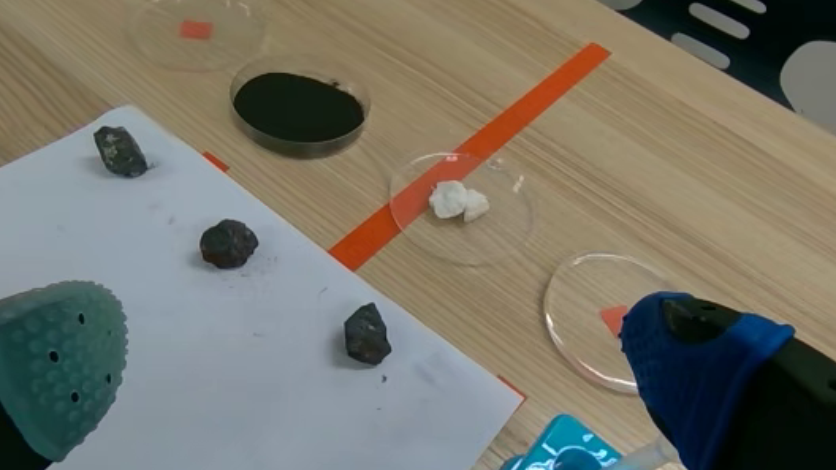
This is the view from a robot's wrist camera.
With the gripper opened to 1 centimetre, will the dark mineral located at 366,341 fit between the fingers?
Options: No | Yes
No
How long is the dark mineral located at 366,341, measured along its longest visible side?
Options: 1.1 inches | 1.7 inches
1.1 inches
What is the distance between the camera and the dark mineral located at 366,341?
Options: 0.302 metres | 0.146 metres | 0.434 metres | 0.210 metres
0.302 metres
